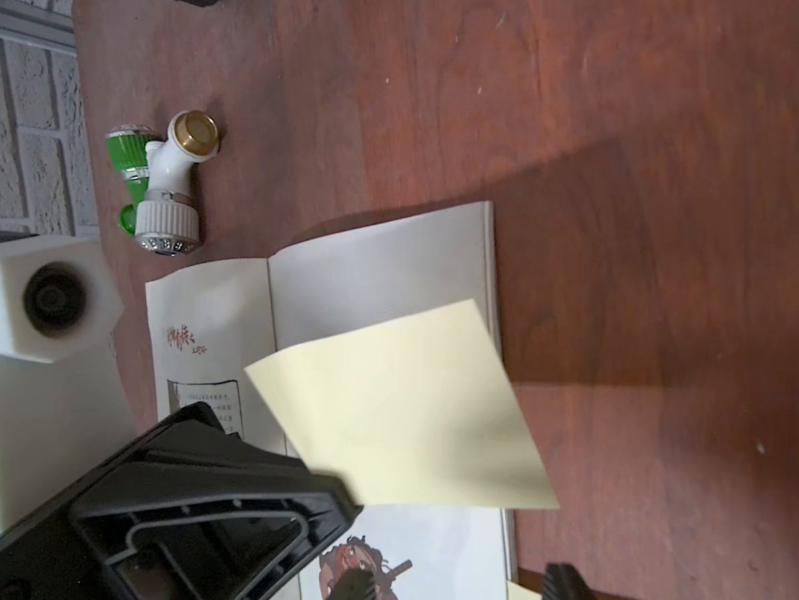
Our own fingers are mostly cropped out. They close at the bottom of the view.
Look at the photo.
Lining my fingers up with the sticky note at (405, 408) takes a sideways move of 1.7 centimetres to the left.
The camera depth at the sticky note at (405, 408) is 12.4 centimetres.
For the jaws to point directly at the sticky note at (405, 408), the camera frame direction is up.
